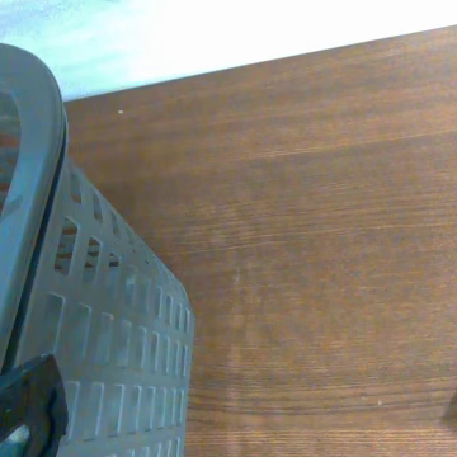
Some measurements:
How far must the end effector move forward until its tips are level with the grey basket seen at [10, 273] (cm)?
Roughly 4.9 cm
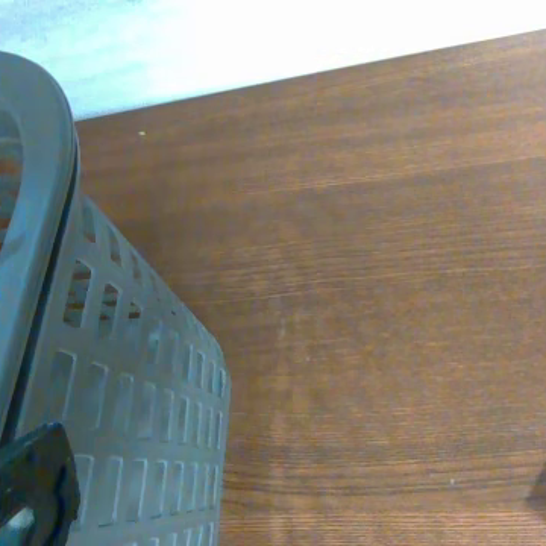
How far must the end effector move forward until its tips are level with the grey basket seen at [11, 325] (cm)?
Roughly 5.0 cm
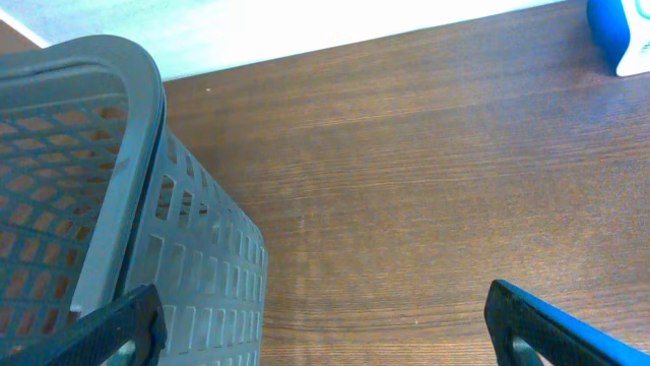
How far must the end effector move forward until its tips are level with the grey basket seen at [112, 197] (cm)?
Roughly 5.8 cm
